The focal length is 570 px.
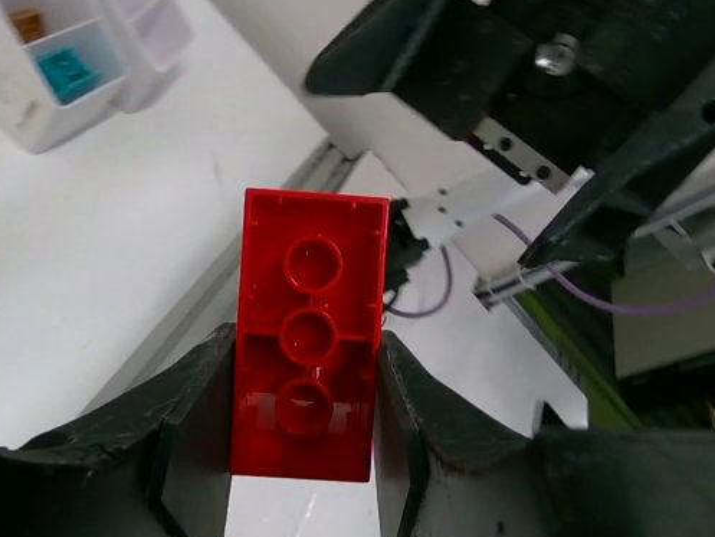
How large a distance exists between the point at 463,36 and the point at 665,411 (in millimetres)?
4195

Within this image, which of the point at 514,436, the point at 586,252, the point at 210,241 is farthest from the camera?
the point at 210,241

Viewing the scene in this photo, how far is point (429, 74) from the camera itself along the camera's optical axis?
0.244m

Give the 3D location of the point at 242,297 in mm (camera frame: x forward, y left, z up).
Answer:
(122, 25, -6)

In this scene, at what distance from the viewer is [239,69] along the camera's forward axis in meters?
0.749

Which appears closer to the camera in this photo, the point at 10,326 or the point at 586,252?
the point at 586,252

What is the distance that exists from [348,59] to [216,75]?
571mm

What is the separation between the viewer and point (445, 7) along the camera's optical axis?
0.232 meters

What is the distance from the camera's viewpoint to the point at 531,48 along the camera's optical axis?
0.229 meters

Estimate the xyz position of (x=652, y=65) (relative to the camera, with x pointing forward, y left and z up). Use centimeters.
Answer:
(21.0, -10.7, 7.4)

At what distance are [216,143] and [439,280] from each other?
1.273ft

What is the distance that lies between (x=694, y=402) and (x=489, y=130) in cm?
397.4

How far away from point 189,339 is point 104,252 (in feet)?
0.360

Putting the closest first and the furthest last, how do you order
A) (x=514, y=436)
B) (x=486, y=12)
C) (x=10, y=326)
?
(x=514, y=436), (x=486, y=12), (x=10, y=326)

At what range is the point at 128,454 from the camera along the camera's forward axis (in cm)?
6.4

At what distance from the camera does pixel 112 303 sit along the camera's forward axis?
47.8 centimetres

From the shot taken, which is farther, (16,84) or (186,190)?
(186,190)

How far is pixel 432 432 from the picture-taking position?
0.259 feet

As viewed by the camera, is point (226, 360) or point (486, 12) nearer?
point (226, 360)

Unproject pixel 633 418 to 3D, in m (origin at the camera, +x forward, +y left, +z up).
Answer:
(3.635, -1.745, -0.949)

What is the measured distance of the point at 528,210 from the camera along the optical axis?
84.3 centimetres

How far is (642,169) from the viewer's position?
178 mm

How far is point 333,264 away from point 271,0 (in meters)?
0.768
